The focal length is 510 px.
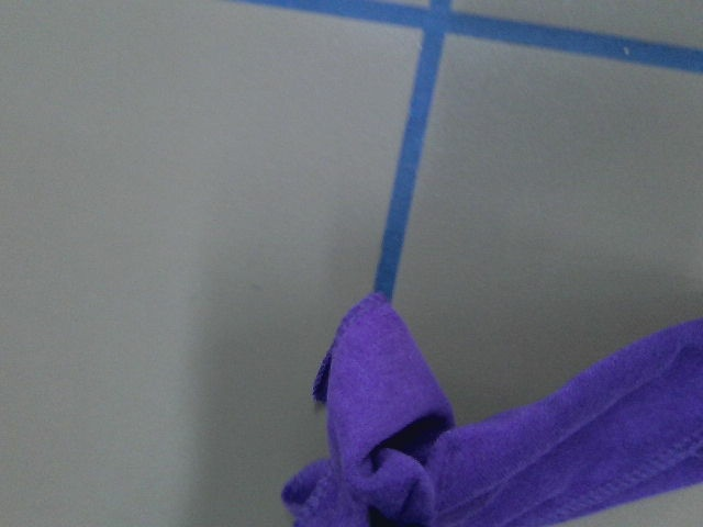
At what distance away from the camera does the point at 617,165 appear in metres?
0.226

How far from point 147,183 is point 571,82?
207mm

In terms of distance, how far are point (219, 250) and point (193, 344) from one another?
4.9cm

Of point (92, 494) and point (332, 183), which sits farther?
point (92, 494)

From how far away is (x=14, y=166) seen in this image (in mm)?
265

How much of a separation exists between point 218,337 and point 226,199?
0.227 ft

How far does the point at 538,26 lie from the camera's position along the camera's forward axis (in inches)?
8.95

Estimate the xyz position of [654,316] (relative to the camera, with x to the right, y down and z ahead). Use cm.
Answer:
(13.5, 2.5, 22.7)

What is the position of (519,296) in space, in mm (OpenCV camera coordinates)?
(77, 16, 234)

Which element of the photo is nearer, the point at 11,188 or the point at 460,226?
the point at 460,226

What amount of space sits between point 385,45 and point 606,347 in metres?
0.172

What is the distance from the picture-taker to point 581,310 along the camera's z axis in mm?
231

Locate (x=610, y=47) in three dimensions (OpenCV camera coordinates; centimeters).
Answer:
(11.4, -9.5, 22.4)

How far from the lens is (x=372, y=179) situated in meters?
0.241

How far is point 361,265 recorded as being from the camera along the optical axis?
0.798 ft

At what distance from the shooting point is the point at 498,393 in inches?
9.33

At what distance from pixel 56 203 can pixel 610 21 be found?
0.280m

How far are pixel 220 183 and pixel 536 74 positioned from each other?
0.157 meters

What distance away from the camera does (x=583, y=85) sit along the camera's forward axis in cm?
22.7

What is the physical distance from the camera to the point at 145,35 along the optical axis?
252 mm

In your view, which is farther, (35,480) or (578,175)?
(35,480)
